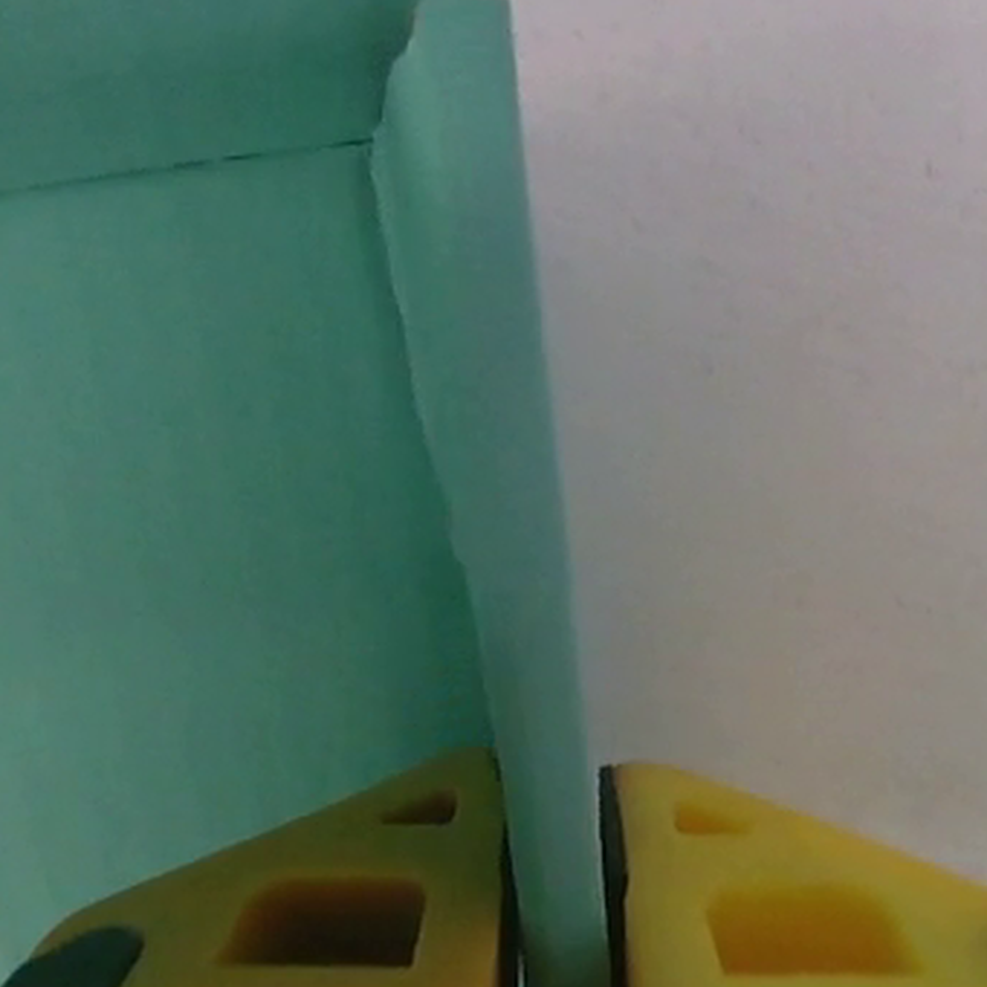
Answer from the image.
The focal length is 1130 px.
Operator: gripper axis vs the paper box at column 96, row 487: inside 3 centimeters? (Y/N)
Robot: N.
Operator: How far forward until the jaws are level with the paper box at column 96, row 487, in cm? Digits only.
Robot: 2.5
